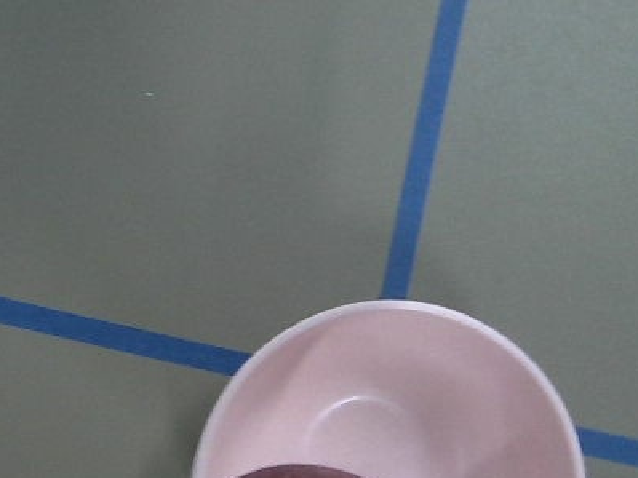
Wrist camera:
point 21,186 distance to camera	28.8 cm.
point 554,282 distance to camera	29.7 cm.
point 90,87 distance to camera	29.4 cm.
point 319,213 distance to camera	29.4 cm.
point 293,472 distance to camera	15.5 cm.
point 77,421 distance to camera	27.7 cm.
